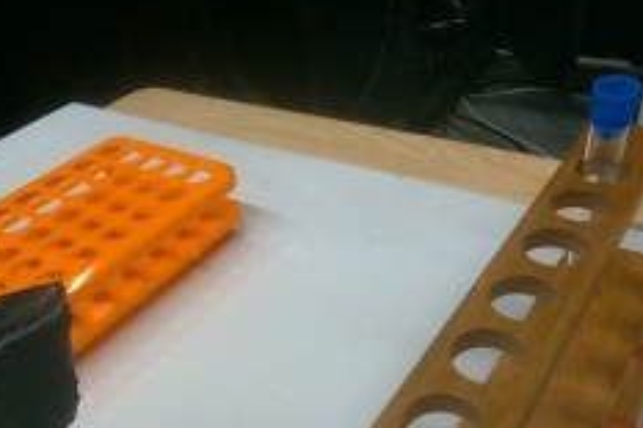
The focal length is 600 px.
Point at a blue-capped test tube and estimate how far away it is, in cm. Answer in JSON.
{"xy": [619, 86], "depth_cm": 22.1}
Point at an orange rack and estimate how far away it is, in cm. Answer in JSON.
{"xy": [106, 225], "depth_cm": 34.5}
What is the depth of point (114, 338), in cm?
34.0
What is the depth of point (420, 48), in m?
1.660
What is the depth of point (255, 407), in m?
0.287
